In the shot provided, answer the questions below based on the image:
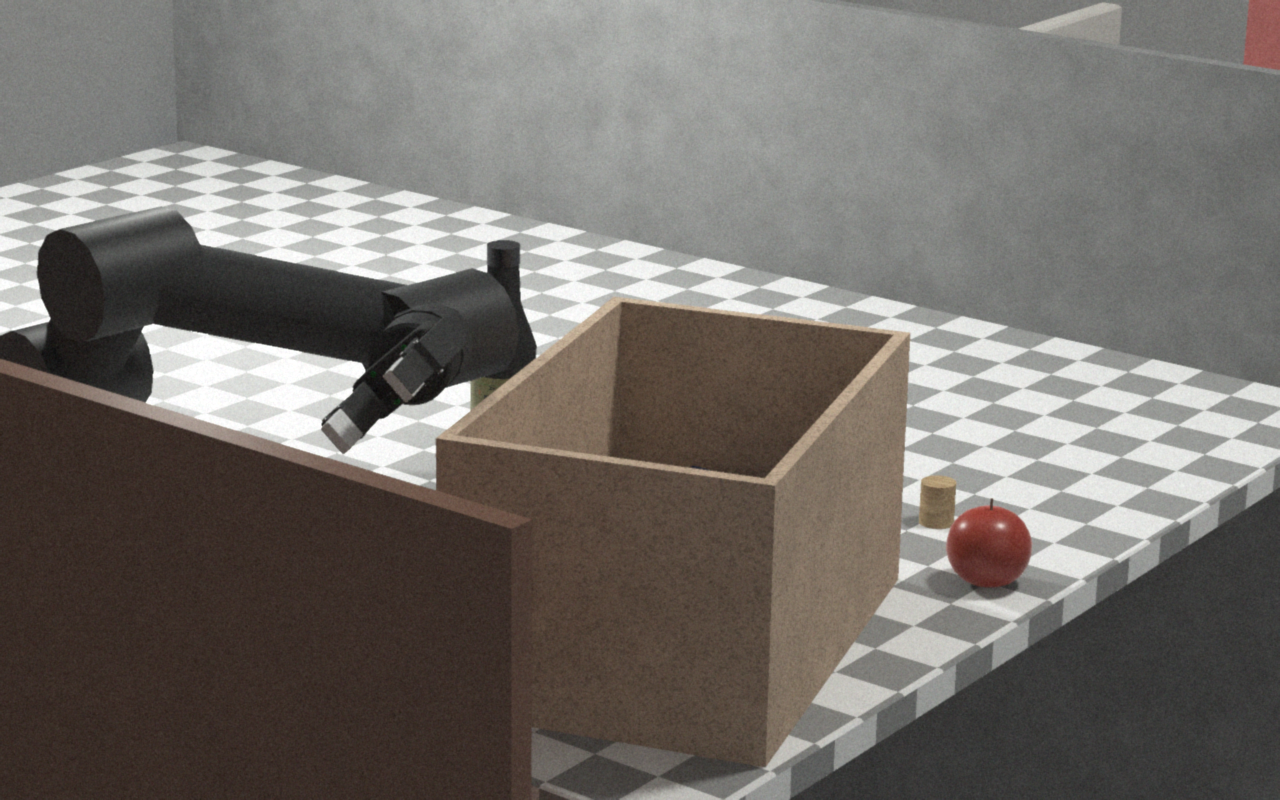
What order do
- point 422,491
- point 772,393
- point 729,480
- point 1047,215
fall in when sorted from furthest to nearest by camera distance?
point 1047,215 > point 772,393 > point 729,480 > point 422,491

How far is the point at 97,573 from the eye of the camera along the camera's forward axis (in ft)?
6.552

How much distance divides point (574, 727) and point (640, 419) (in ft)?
1.291

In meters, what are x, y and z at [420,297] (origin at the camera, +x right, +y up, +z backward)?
(-0.182, 0.085, -2.383)

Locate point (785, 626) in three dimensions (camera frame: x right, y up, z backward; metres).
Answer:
(0.106, -0.165, -2.095)

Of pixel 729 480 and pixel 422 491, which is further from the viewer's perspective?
pixel 729 480

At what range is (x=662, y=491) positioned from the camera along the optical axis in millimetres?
2051

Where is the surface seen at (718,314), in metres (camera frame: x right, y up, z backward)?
(0.066, 0.072, -2.399)

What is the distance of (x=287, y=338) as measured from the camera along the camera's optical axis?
2.371 meters

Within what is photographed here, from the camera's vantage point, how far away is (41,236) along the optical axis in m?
3.373

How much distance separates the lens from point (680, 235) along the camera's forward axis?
10.976ft

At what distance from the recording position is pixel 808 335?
2.377 metres

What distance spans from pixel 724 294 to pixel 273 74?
80.3 centimetres

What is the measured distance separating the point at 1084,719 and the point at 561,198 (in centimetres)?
87.7

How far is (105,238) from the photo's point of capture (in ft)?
7.557

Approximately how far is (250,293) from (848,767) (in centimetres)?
130.1

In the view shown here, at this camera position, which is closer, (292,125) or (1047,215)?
(1047,215)

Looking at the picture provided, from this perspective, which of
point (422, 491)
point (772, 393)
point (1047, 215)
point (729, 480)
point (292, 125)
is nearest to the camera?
point (422, 491)

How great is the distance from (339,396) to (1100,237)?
2.670 ft

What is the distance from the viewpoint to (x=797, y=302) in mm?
3174

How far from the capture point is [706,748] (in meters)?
2.104

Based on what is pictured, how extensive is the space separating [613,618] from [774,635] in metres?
0.120

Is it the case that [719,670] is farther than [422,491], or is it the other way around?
[719,670]
